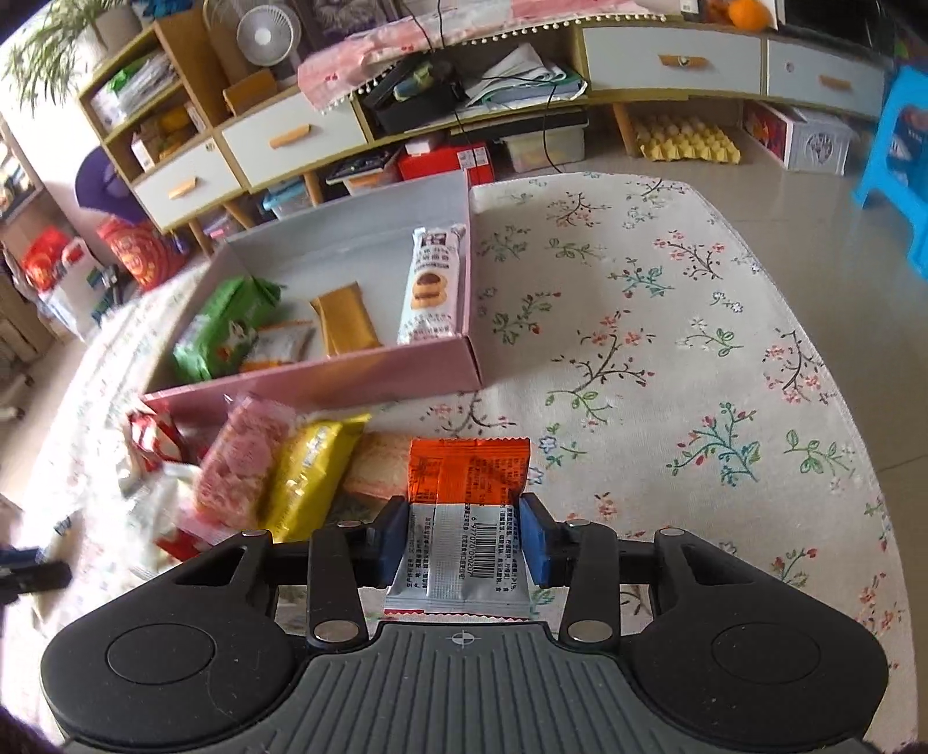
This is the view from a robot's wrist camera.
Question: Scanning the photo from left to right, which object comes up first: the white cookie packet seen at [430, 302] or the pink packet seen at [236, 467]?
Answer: The pink packet.

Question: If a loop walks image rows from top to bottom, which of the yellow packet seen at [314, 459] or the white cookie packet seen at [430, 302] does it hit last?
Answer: The yellow packet.

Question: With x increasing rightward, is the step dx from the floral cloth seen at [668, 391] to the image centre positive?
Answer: No.

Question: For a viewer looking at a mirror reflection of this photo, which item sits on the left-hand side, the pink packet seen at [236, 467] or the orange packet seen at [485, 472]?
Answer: The orange packet.

